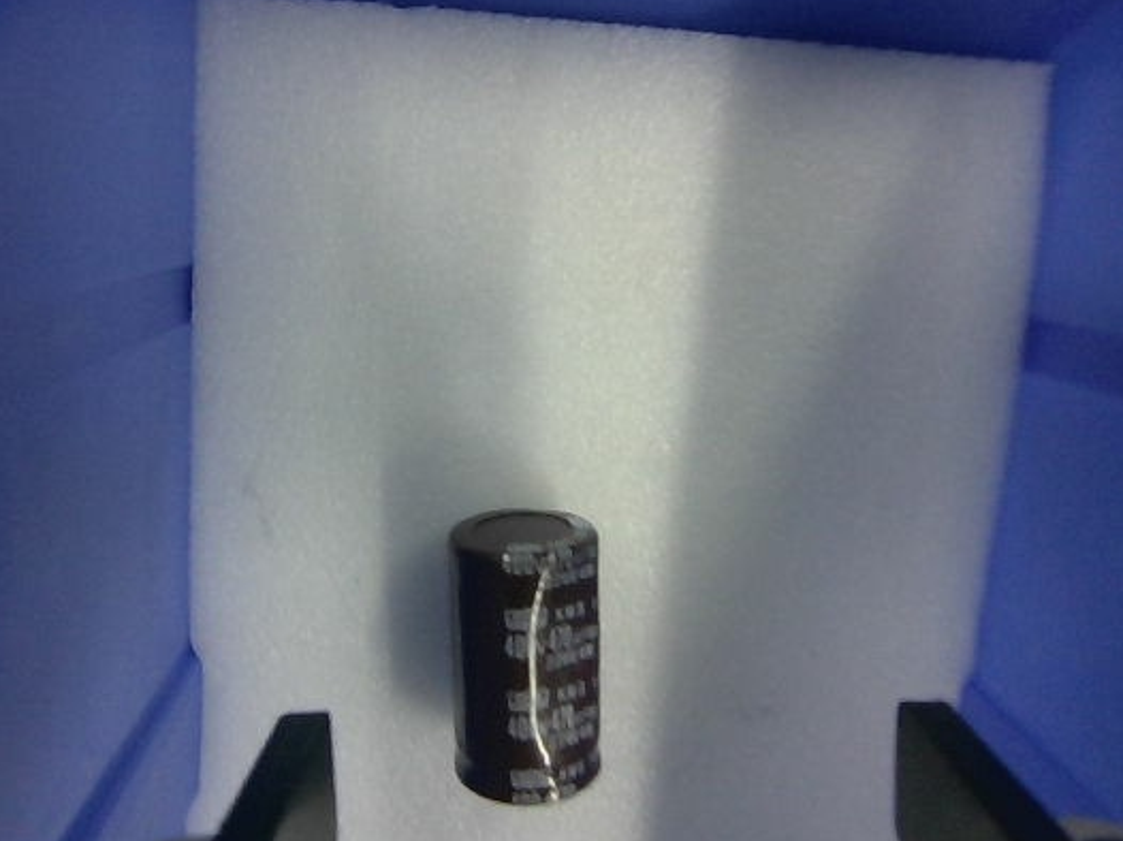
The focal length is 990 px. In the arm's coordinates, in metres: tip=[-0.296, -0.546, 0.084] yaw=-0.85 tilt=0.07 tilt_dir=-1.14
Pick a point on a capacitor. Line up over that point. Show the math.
Capacitor: pixel (526, 613)
Going straight down, the gripper lands at: (582, 638)
Error right in the picture ≈ -0.011 m
Error up in the picture ≈ 0.007 m
Picture right, in the arm's axes = (cos(yaw), sin(yaw)) = (cos(-0.85), sin(-0.85)) = (0.660, -0.751)
Picture up, in the arm's axes = (-sin(yaw), cos(yaw)) = (0.751, 0.660)
Move = error right × picture right + error up × picture up = -0.011 × (0.660, -0.751) + 0.007 × (0.751, 0.660) = (-0.002, 0.013) m
New position = tip + move = (-0.296, -0.546) + (-0.002, 0.013) = (-0.298, -0.533) m
Length of the move = √((-0.002)² + 0.013²) = 0.013 m
Lined up before moving (within 0.02 m)? 0.013 < 0.02, so yes
